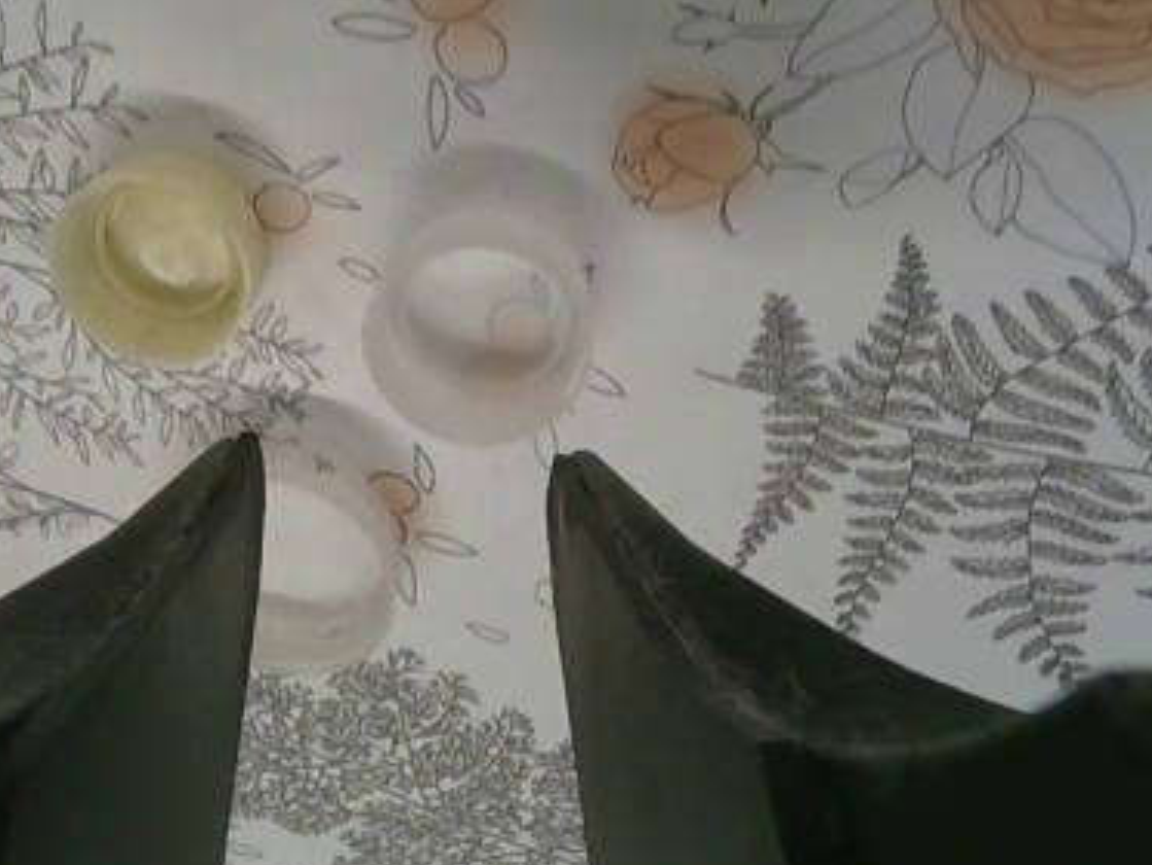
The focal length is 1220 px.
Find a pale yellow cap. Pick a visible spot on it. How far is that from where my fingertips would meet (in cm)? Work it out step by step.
Where the fingertips would meet: pixel (402, 470), depth ≈ 14.9 cm
Pale yellow cap: pixel (159, 242), depth ≈ 18.3 cm
Ahead = object depth - fingertip depth = 18.3 - 14.9 = 3.4 cm
Right of the fingertips ≈ -3.7 cm
Down from the fingertips ≈ -3.0 cm
Distance = √(ahead² + right² + down²) = √(3.4² + (-3.7)² + (-3.0)²) = 5.9 cm
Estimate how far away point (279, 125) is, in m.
0.17
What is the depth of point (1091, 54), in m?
0.15
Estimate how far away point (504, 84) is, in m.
0.17
